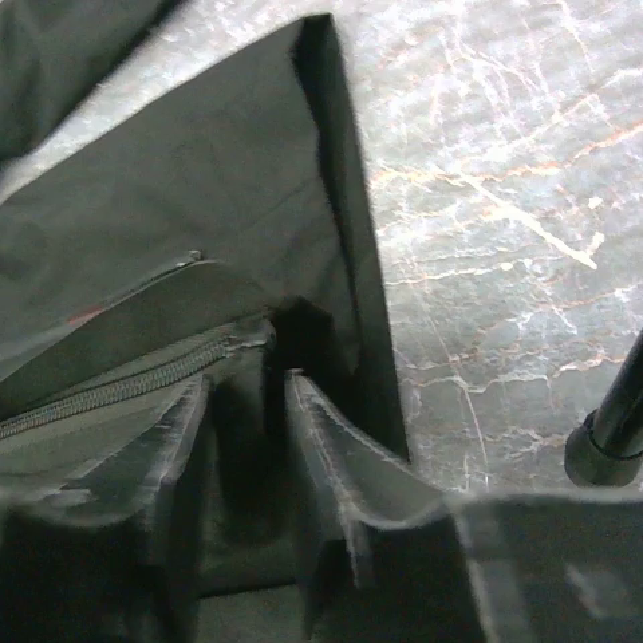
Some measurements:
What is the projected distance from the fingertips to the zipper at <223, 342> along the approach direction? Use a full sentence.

The forward distance from the fingertips along the gripper's pointing direction to the zipper at <223, 342> is 1.2 centimeters.

